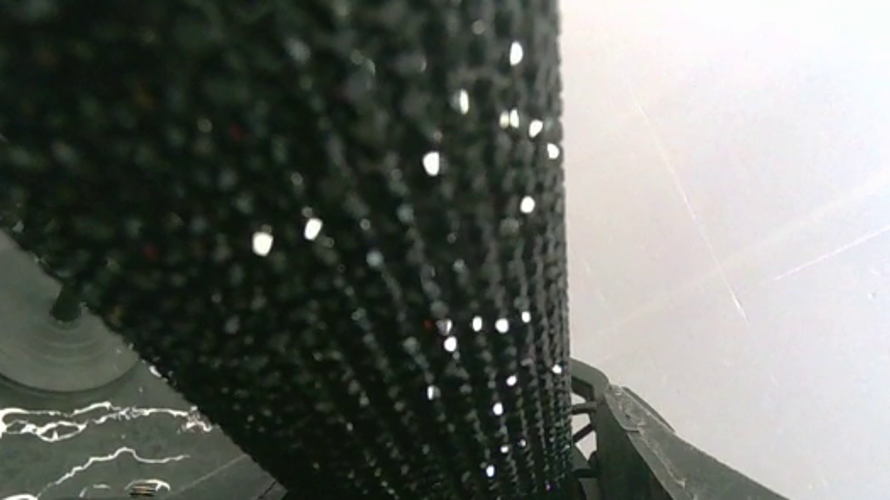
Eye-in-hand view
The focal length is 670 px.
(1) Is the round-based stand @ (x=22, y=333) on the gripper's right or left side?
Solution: left
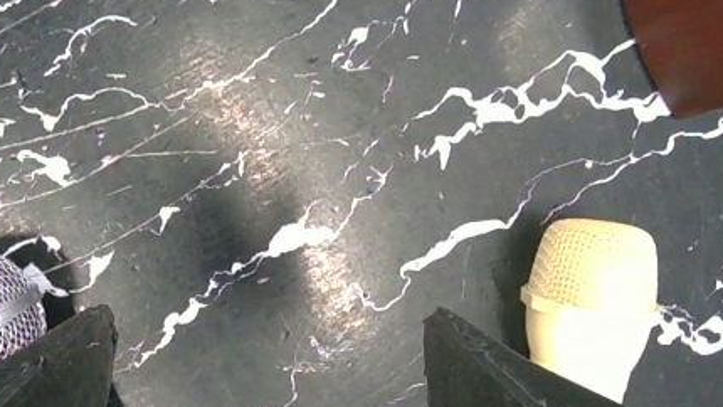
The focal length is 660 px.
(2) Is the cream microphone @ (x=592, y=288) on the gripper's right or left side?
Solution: right
